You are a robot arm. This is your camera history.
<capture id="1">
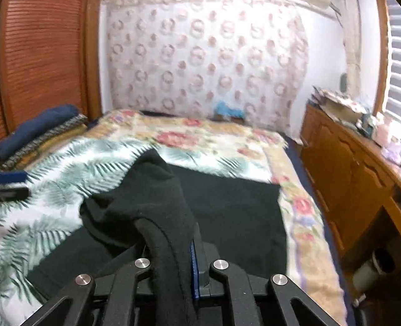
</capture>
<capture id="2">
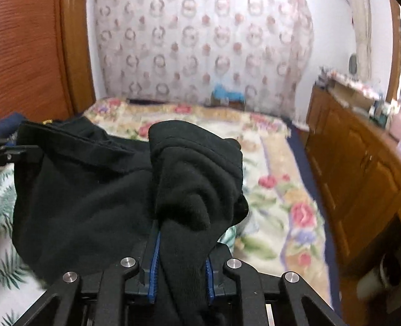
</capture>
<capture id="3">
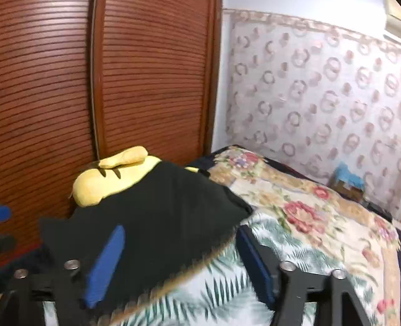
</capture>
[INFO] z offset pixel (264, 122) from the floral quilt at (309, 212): 3.3ft
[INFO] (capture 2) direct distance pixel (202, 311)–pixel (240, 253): 1.5ft
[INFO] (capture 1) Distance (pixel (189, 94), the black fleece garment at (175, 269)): 7.1ft
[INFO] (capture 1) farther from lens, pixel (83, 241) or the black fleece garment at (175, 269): pixel (83, 241)
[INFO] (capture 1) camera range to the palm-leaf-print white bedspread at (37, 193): 0.9ft
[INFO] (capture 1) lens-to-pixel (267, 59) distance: 5.7ft
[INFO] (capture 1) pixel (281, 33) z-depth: 5.2ft
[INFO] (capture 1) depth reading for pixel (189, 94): 6.8ft
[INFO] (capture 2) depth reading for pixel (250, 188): 2.3ft
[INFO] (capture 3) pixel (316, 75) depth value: 4.6ft
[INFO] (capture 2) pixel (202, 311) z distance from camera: 0.2ft
